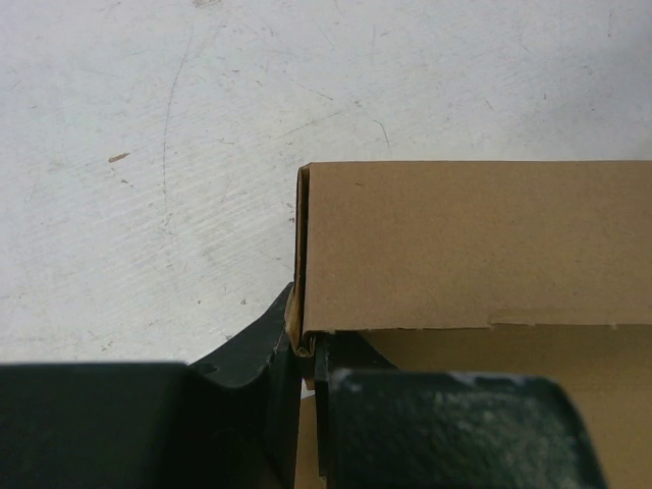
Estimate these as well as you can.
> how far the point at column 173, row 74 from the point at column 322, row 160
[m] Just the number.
0.114
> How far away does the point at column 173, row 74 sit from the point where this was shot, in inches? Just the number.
10.0
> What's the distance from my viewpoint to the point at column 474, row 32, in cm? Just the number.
26.2
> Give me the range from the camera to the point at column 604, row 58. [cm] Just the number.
25.3
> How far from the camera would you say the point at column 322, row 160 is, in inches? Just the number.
9.1
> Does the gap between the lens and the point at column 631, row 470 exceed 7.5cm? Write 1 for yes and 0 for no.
1
